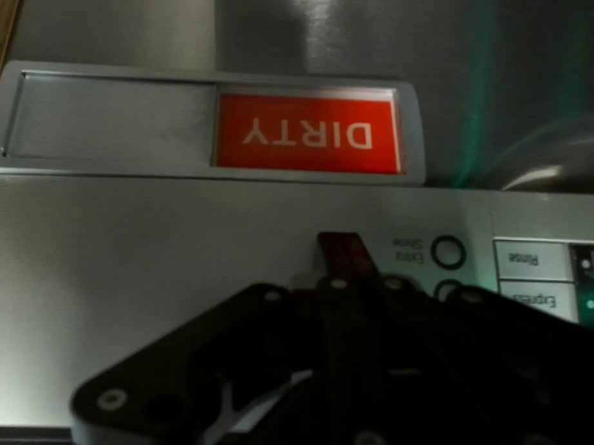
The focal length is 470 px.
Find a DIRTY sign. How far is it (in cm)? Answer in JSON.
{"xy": [309, 133], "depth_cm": 19.8}
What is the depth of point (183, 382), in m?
0.090
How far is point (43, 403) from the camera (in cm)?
15.7
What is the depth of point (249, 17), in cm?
22.4
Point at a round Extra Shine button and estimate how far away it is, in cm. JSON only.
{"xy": [448, 252], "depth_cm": 17.6}
